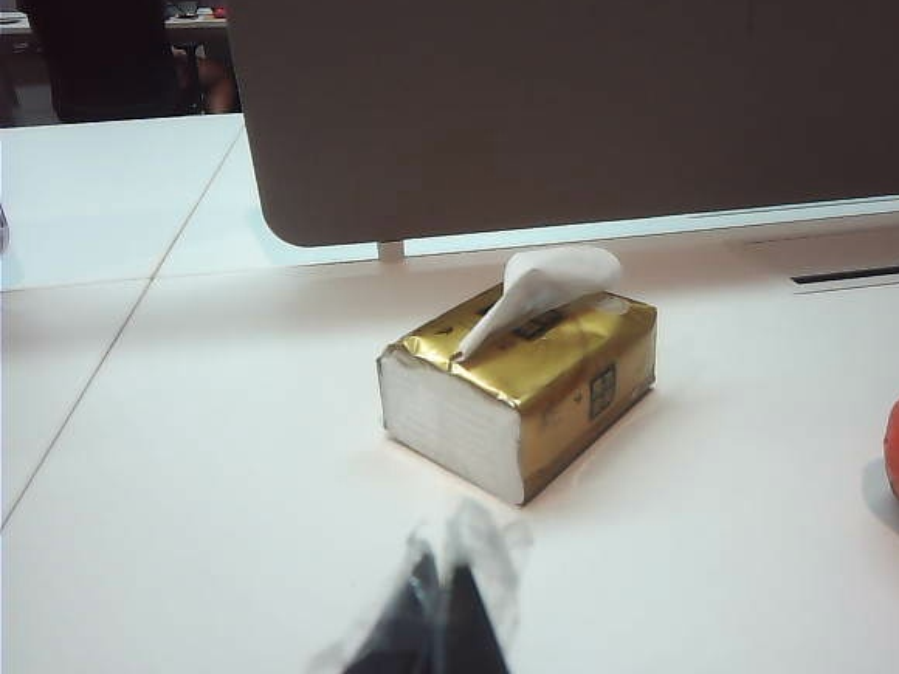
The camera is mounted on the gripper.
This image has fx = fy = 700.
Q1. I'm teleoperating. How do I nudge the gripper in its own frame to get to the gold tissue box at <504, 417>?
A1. 0.5 cm right; 12.6 cm down; 19.6 cm forward

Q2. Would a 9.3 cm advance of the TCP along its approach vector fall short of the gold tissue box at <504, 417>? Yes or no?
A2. yes

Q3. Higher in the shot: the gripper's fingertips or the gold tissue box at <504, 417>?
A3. the gold tissue box at <504, 417>

